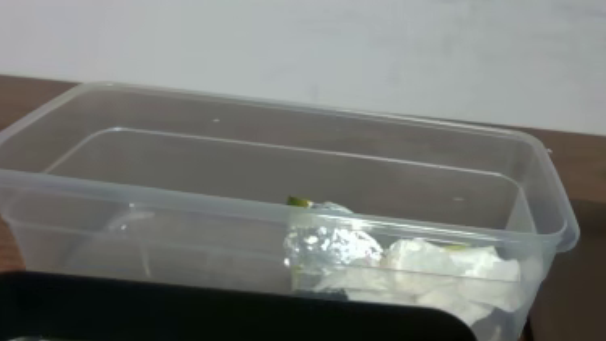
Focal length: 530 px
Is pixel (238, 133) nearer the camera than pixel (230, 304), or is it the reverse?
Pixel (230, 304) is in front.

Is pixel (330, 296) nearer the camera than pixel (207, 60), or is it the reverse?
Pixel (330, 296) is in front.

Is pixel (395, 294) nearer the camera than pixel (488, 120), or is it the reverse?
Pixel (395, 294) is in front.

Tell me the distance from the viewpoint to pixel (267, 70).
61.7 cm from the camera.

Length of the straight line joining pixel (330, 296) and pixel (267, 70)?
Straight line: 37.9 cm.

